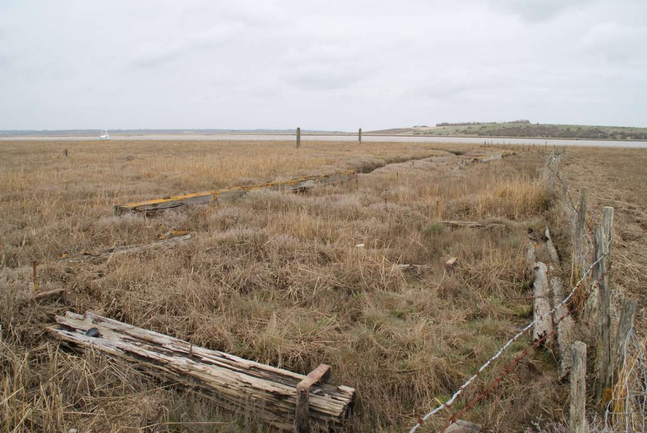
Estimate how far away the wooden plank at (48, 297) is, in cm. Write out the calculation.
Edge pixels: (34, 294), (66, 296)
Physical span ≈ 35.2 cm
Apparent span = √((66 - 34)² + (296 - 294)²) = 32 px
Focal length ≈ 400 px
Distance from the camera = focal length × physical span / apparent span = 400 × 35.2 / 32 = 440.0 cm
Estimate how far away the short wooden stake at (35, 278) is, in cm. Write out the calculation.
Edge pixels: (34, 260), (36, 293)
Physical span ≈ 36.2 cm
Apparent span = √((36 - 34)² + (293 - 260)²) = 33 px
Distance from the camera = focal length × physical span / apparent span = 400 × 36.2 / 33 = 438.8 cm
